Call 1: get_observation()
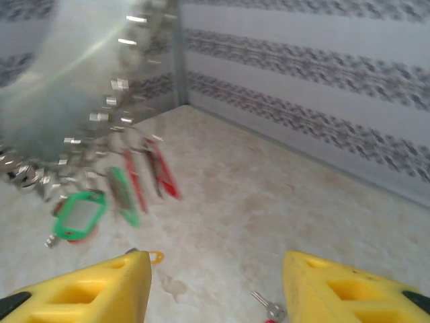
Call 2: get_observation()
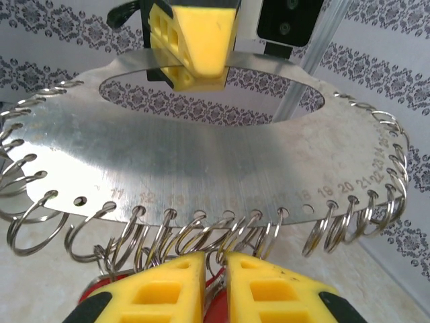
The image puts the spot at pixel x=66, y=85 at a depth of 12.0cm.
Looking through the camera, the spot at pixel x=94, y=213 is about 8.0cm away.
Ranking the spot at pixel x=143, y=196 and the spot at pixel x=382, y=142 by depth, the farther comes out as the spot at pixel x=382, y=142.
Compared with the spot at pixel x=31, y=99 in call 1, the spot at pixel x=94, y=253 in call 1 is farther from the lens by 30.1cm.
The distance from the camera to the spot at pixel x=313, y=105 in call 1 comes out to 62.1cm.
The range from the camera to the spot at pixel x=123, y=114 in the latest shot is 11.1cm.
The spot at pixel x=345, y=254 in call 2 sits 56.5cm from the camera.
